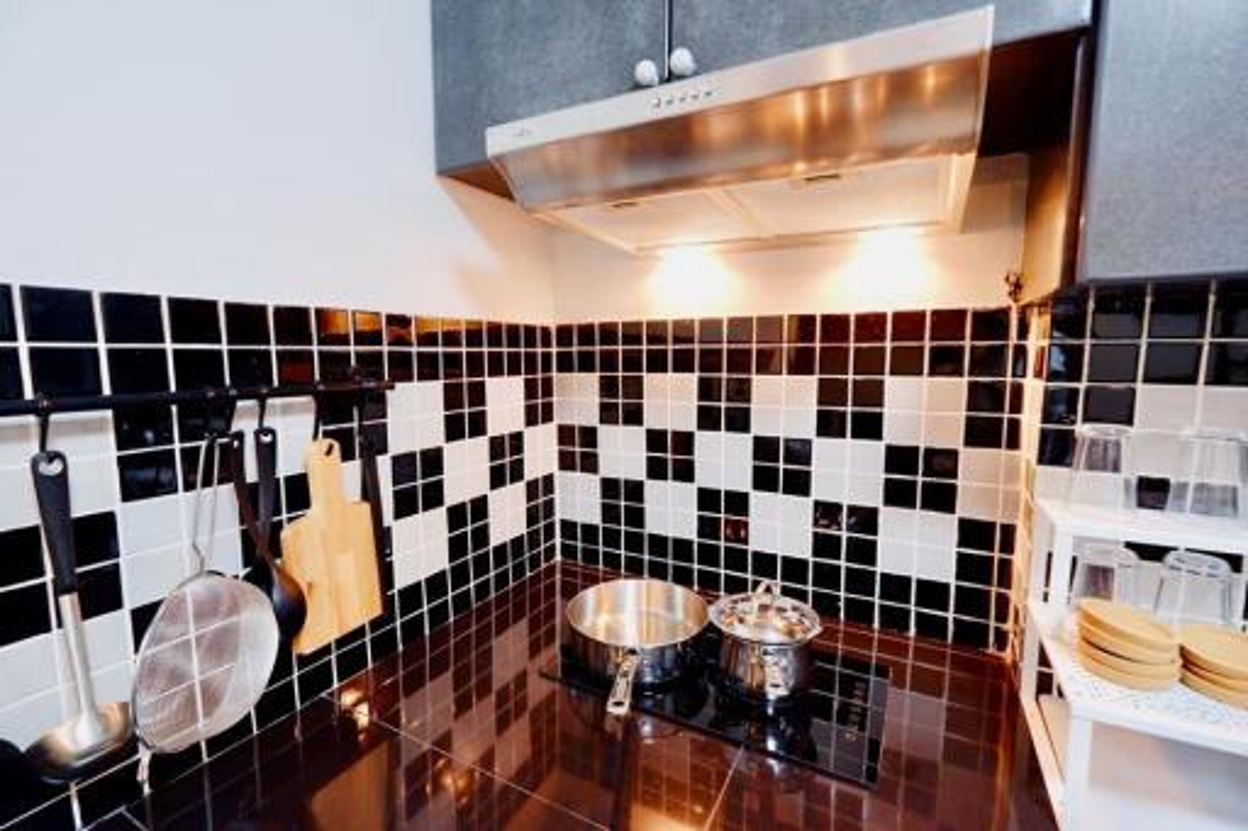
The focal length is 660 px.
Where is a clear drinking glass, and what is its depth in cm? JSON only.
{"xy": [1195, 590], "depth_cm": 73.2}
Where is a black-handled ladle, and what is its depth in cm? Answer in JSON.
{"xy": [91, 717], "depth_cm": 62.4}
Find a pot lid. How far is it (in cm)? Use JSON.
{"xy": [766, 617], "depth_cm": 89.9}
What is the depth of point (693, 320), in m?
1.087
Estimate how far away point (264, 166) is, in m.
0.739
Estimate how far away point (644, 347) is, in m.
1.137
